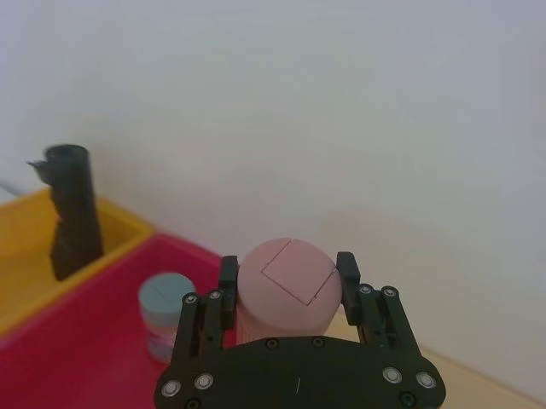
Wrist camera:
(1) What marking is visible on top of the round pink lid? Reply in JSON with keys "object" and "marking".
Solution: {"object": "round pink lid", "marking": "thin rectangular outline"}
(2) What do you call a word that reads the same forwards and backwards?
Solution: It's called a palindrome.
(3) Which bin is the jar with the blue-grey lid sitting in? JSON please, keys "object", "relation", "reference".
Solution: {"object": "jar with blue-grey lid", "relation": "in", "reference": "red bin"}
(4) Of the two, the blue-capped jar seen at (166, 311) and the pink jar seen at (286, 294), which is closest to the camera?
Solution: pink jar
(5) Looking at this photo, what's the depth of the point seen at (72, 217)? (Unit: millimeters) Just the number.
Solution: 357
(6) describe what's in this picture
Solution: A black two-fingered gripper is at a pink-lidded container, with a red bin holding another jar and a yellow bin with a dark object to the left, all in front of a plain pale wall.
